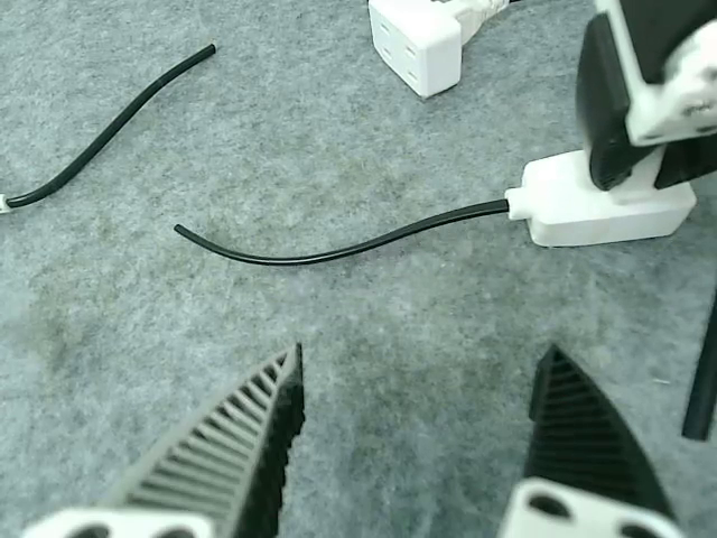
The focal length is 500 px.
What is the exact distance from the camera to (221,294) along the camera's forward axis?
0.638 feet

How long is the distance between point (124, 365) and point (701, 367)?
19.2 cm

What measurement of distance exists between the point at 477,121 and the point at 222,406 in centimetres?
16.1

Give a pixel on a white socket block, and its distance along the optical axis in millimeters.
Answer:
(417, 42), 201 millimeters

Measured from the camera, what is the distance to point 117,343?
0.631ft

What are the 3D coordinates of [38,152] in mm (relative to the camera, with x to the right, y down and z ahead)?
(-157, -58, 251)

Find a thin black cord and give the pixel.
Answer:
(337, 254)

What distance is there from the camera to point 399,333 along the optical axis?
0.174 metres

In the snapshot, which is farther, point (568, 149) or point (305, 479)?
point (568, 149)

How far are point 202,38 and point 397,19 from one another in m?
0.119

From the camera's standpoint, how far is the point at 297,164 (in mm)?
218

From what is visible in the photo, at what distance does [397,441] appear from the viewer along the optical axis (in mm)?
159

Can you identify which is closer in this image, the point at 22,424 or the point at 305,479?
the point at 305,479

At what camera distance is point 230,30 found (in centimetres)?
26.9

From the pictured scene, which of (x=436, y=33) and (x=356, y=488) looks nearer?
(x=356, y=488)

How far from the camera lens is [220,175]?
0.731 ft

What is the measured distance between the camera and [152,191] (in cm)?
22.5

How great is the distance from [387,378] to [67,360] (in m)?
0.122

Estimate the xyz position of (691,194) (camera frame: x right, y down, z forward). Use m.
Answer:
(0.106, -0.024, 0.160)
